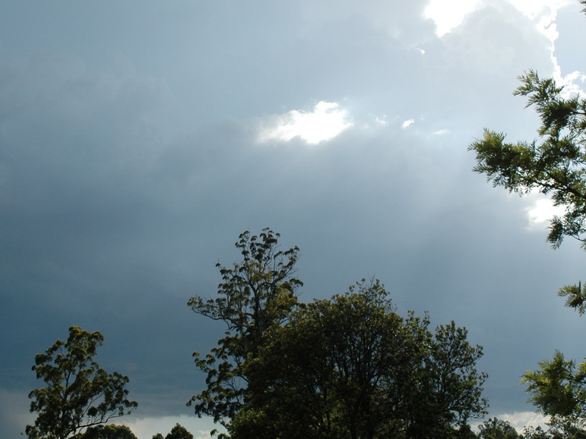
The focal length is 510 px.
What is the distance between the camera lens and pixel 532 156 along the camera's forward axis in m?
6.67

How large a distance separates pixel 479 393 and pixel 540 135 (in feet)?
76.8

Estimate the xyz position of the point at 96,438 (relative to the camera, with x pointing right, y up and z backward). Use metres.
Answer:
(-19.02, -21.29, -46.59)

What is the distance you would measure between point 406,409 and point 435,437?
5.56ft

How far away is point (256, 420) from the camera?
29.2 metres

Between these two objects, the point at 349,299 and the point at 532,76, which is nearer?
the point at 532,76

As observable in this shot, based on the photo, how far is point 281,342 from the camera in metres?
24.9

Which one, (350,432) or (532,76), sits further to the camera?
(350,432)

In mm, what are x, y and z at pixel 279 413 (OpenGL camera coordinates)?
(-693, -9332, -23960)

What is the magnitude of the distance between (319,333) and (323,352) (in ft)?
2.93

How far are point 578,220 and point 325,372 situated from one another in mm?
19734

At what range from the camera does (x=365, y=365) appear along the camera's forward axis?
2516cm

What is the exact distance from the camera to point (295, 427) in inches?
937

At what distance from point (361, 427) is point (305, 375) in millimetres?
3818

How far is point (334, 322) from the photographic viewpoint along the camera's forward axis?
81.7 ft

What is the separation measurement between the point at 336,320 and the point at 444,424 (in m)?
7.04

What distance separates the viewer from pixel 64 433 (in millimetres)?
44562

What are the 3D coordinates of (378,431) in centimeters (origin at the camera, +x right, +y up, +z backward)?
(419, -1064, -2542)

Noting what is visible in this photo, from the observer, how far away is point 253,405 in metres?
27.2

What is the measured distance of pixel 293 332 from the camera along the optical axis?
2500cm

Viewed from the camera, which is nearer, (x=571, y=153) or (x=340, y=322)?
(x=571, y=153)
